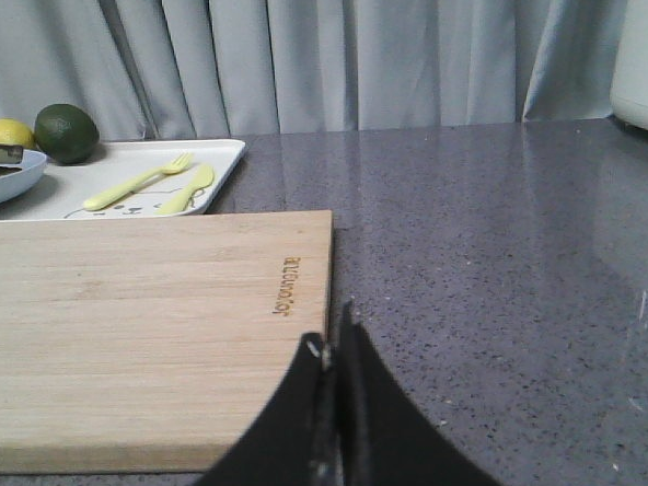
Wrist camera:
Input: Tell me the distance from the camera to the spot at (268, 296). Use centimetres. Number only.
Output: 30.6
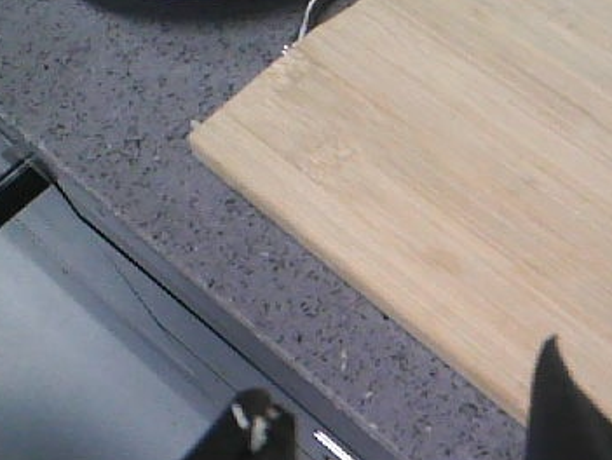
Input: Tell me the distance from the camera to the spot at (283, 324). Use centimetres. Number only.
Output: 34.3
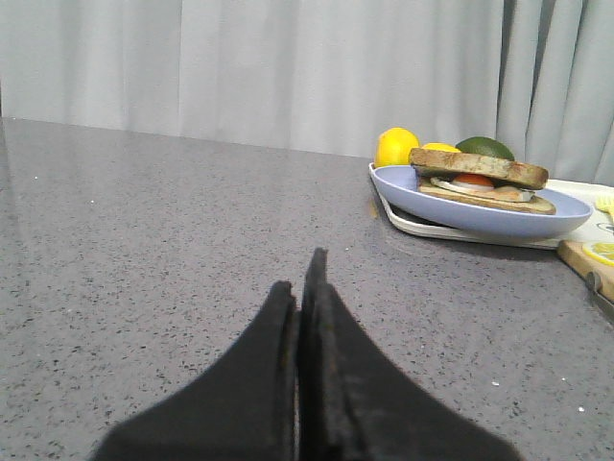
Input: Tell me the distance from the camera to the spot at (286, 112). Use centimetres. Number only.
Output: 76.7
